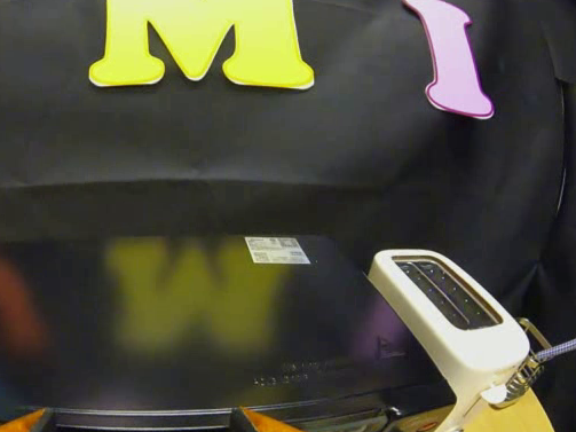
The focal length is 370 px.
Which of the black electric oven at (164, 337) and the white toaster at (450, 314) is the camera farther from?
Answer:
That's the white toaster.
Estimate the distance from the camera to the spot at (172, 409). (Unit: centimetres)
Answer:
Depth: 13 cm.
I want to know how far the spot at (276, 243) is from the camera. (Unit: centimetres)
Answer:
Estimated at 31 cm.
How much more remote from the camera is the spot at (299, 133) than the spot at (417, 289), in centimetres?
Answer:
About 23 cm.
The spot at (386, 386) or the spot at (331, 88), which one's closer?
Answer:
the spot at (386, 386)
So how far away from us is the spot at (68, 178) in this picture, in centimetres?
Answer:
About 48 cm.
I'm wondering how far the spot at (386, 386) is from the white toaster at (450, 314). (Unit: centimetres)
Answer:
Approximately 17 cm.
